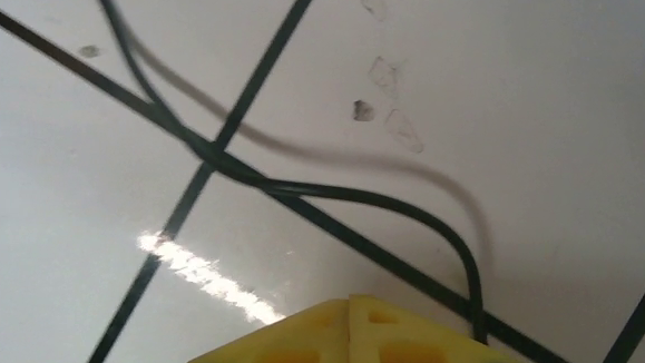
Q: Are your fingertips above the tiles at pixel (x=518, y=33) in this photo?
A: No.
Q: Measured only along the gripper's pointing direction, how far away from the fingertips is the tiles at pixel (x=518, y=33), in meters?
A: Something like 0.033 meters.
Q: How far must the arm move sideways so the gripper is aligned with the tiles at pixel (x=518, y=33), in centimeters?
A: Close to 3.8 centimeters right.
